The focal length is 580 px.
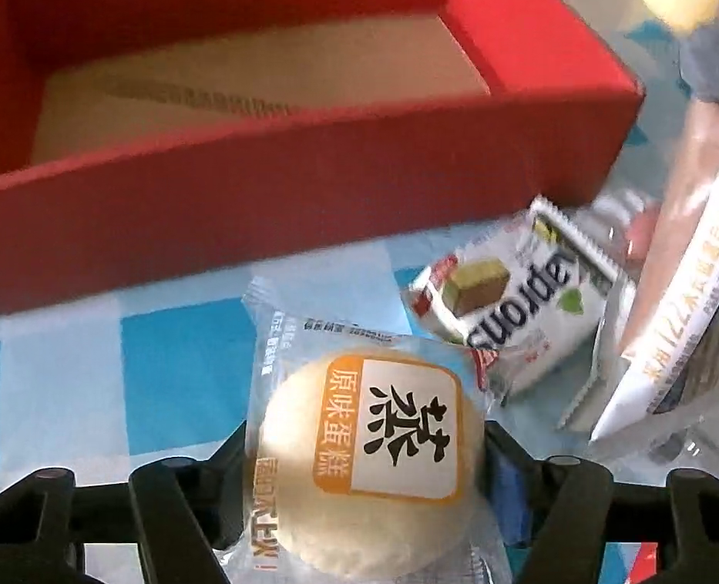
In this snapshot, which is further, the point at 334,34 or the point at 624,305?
the point at 334,34

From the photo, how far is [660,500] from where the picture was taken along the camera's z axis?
3.39 inches

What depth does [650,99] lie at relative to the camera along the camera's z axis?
0.305m

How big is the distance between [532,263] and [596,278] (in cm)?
2.9

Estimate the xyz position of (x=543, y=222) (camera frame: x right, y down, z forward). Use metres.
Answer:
(0.076, -0.029, 0.229)

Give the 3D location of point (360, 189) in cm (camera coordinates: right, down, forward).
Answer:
(0.0, -3.7, 20.6)

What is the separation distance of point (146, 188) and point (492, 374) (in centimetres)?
13.2

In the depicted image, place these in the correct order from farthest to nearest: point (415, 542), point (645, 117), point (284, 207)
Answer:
point (645, 117) → point (284, 207) → point (415, 542)

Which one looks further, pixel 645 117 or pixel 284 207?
pixel 645 117

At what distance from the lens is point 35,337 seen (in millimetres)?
206

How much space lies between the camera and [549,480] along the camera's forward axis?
0.100 metres

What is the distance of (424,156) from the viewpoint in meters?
0.200

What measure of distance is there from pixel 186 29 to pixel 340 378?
10.51 inches

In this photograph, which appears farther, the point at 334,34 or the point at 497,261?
the point at 334,34

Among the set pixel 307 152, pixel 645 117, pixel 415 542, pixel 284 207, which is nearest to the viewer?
pixel 415 542

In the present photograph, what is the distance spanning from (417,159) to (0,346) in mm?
181

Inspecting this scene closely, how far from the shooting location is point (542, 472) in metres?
0.103

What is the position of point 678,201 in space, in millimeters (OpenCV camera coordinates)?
(76, -22, 122)

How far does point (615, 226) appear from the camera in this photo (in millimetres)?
242

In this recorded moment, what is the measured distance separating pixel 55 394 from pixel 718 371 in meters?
0.224

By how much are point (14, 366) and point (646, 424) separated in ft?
0.737

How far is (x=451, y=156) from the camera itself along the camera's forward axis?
20.2 cm

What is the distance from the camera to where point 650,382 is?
13.6 centimetres
